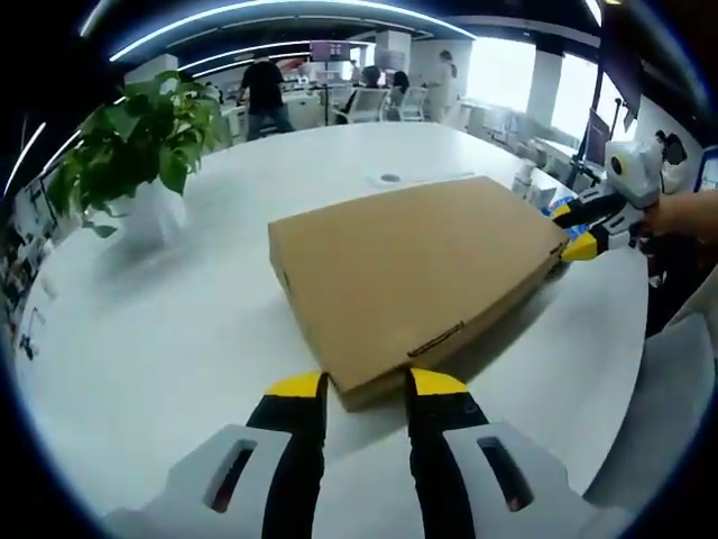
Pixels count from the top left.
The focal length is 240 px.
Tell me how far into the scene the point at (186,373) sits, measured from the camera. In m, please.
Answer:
Looks like 0.171 meters.
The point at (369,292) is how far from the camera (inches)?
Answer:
That's 5.5 inches.
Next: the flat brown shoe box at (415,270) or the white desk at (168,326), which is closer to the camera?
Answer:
The flat brown shoe box is nearer the lens.
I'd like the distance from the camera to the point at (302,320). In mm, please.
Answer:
I'd say 134 millimeters.
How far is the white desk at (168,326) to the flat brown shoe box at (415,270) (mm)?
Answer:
Somewhere around 286 millimeters.
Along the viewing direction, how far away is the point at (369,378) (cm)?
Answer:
Maybe 10.5 centimeters.
